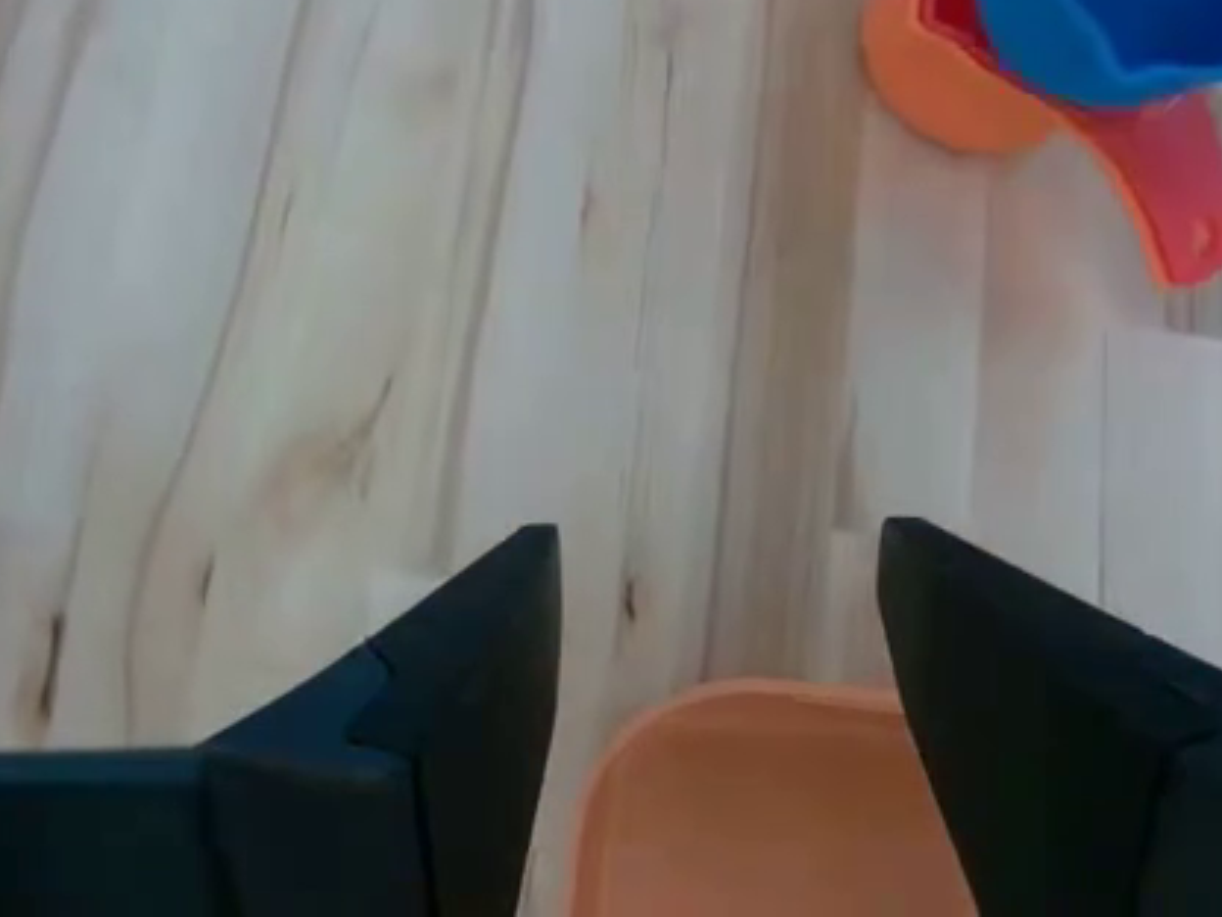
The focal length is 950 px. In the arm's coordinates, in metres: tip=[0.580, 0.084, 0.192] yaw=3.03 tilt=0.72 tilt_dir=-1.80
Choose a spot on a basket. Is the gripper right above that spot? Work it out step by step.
Basket: at (756, 800)
Where the gripper would land: (609, 683)
Offset right in the picture ~ 0.043 m
Offset up in the picture ~ -0.031 m
Picture right, in the arm's axes = (cos(yaw), sin(yaw)) = (cos(3.03), sin(3.03)) = (-0.994, 0.111)
Picture up, in the arm's axes = (-sin(yaw), cos(yaw)) = (-0.111, -0.994)
Move = offset right * picture right + offset up * picture up = 0.043 * (-0.994, 0.111) + (-0.031) * (-0.111, -0.994) = (-0.039, 0.036) m
Target = tip + move = (0.580, 0.084) + (-0.039, 0.036) = (0.541, 0.120) m
Length of the move = sqrt((-0.039)**2 + 0.036**2) = 0.053 m
Lined up (within 0.02 m)? 0.053 >= 0.02, so no
